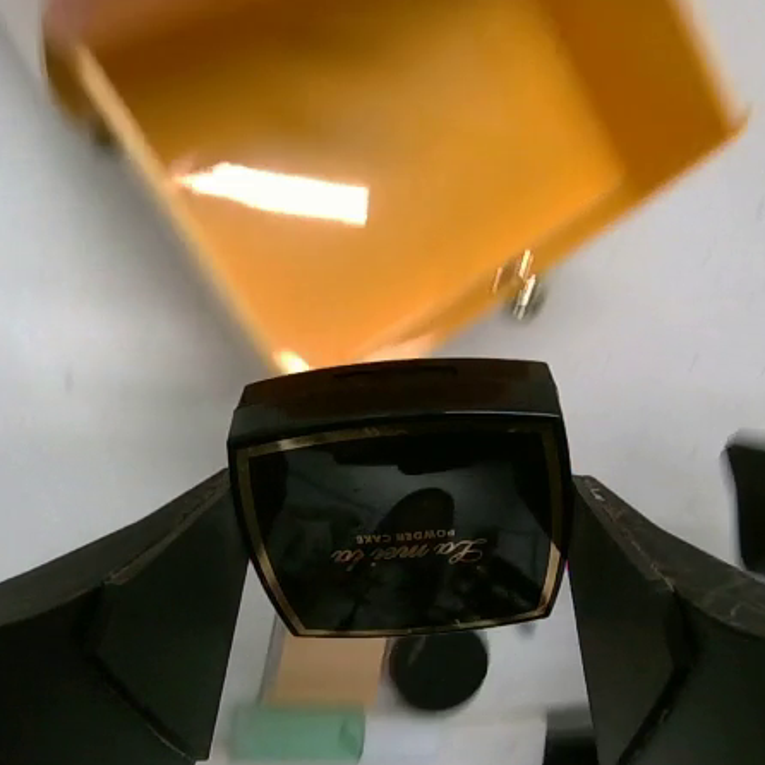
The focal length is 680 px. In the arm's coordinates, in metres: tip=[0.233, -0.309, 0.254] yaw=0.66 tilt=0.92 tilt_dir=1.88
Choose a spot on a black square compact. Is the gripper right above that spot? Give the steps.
Black square compact: pixel (402, 484)
Spot straight below the gripper: (408, 488)
Gap right in the image ≈ -0.008 m
Gap up in the image ≈ 0.004 m
Image right, in the arm's axes = (cos(yaw), sin(yaw)) = (cos(0.66), sin(0.66)) = (0.790, 0.613)
Image up, in the arm's axes = (-sin(yaw), cos(yaw)) = (-0.613, 0.790)
Move = gap right × image right + gap up × image up = -0.008 × (0.790, 0.613) + 0.004 × (-0.613, 0.790) = (-0.009, -0.002) m
Target = tip + move = (0.233, -0.309) + (-0.009, -0.002) = (0.224, -0.311) m
Distance to move = √((-0.009)² + (-0.002)²) = 0.009 m
Lined up (within 0.02 m)? 0.009 < 0.02, so yes
